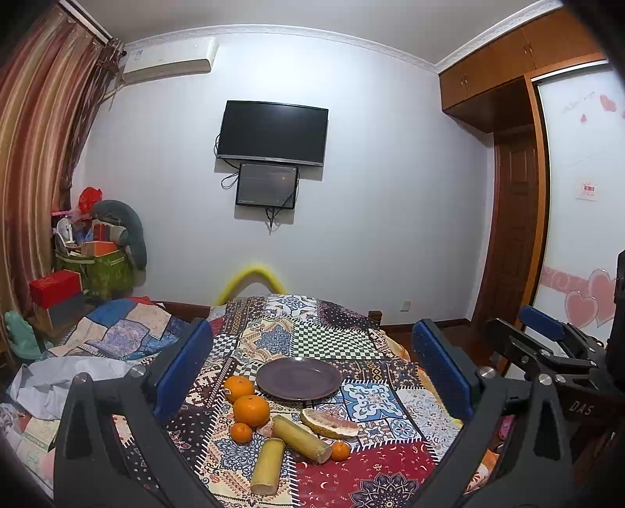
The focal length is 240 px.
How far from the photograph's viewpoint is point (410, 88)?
1591 millimetres

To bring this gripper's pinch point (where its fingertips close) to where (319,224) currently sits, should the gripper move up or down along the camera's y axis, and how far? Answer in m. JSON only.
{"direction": "up", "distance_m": 0.229}

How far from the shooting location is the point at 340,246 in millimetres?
1737

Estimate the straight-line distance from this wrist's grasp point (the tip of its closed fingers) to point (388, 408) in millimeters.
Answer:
432

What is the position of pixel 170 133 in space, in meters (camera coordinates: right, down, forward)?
(-1.053, -0.877, 1.384)

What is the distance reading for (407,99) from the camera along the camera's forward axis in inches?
63.28

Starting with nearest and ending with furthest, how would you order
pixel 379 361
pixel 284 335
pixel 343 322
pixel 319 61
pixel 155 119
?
1. pixel 379 361
2. pixel 284 335
3. pixel 343 322
4. pixel 155 119
5. pixel 319 61

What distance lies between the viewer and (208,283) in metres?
1.62

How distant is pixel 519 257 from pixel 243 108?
97.14 inches

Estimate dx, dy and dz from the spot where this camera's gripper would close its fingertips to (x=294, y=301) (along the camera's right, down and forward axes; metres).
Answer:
(-0.068, 0.151, 0.757)

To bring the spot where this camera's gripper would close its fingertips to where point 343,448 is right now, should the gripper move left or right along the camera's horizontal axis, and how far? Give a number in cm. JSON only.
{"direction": "right", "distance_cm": 4.7}

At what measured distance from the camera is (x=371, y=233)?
175.8 centimetres

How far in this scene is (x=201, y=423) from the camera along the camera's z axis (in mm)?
303

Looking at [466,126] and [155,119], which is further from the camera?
[466,126]

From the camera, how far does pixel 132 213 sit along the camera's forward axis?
1.33 metres

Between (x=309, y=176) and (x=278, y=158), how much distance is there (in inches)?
9.95

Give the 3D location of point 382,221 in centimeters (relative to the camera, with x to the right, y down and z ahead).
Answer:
(52.5, -23.2, 175.4)

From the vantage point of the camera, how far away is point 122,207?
4.192ft

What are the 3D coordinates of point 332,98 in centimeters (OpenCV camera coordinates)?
(14.6, -114.4, 152.9)

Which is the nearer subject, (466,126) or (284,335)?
(284,335)

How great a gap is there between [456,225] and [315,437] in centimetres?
210.6

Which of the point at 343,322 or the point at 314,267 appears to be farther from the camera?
the point at 314,267

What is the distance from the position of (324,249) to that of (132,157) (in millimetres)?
1675

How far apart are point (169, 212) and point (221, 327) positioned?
116.2cm

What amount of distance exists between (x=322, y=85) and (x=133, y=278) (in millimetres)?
2054

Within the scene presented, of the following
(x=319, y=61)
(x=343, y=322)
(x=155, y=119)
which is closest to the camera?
(x=343, y=322)

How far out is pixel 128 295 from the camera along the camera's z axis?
146.0 cm
